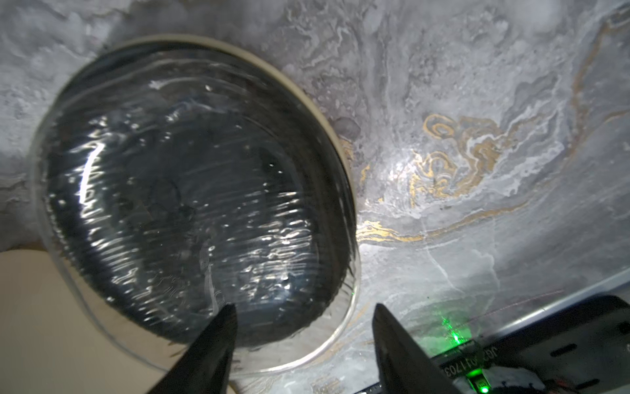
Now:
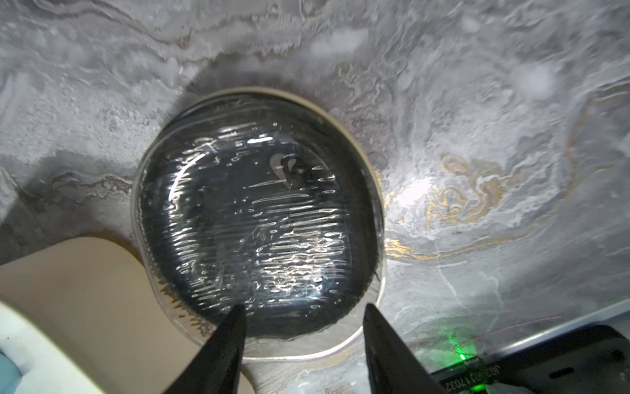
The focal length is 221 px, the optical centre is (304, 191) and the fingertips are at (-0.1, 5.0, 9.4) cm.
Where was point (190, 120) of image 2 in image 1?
[87, 88]
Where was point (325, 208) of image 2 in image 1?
[284, 192]
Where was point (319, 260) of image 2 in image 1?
[284, 255]
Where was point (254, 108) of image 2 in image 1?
[167, 63]
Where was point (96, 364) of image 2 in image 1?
out of view
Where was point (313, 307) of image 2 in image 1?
[282, 310]
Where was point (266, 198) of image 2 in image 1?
[212, 186]
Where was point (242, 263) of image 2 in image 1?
[193, 266]
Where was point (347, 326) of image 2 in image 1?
[321, 330]
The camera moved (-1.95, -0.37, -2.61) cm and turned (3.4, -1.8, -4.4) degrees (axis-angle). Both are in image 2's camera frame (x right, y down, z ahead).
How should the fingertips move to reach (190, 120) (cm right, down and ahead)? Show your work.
Match in image 1: (87, 88)
Lens distortion: small
Corrected for the turn = (87, 88) rotated by (-3.4, 1.8, 4.4) degrees = (113, 91)
Disparity in x = 113 - 190 = -77 px
Pixels from centre = 113 - 304 = -191 px
Depth = (focal length · move right - pixels from centre · move ahead) / disparity = (221 · (-1.95) - (-191) · (-2.61)) / (-77) = (-430.95 - 498.51) / (-77) = -929.46 / (-77) = 12.1 cm
Right of the camera ≈ -6.2 cm
Down from the camera ≈ -3.6 cm
Offset = (right, down, depth) - fingertips = (-6.2, -3.6, 12.1) - (-0.1, 5.0, 9.4) = (-6.1, -8.6, 2.7) cm
Between the fingers? no
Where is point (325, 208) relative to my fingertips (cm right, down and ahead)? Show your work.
Match in image 1: (284, 192)
Lens distortion: small
Corrected for the turn = (284, 192) rotated by (-3.4, 1.8, 4.4) degrees = (290, 204)
Disparity in x = 290 - 325 = -35 px
Pixels from centre = 290 - 304 = -14 px
Depth = (focal length · move right - pixels from centre · move ahead) / disparity = (221 · (-1.95) - (-14) · (-2.61)) / (-35) = (-430.95 - 36.54) / (-35) = -467.49 / (-35) = 13.4 cm
Right of the camera = (x - centre x) · depth / focal length = (325 - 304) · 13.4 / 221 = 1.3 cm
Down from the camera = (y - centre y) · depth / focal length = (208 - 191) · 13.4 / 221 = 1.0 cm
Offset = (right, down, depth) - fingertips = (1.3, 1.0, 13.4) - (-0.1, 5.0, 9.4) = (1.4, -4.0, 4.0) cm
Between the fingers? no
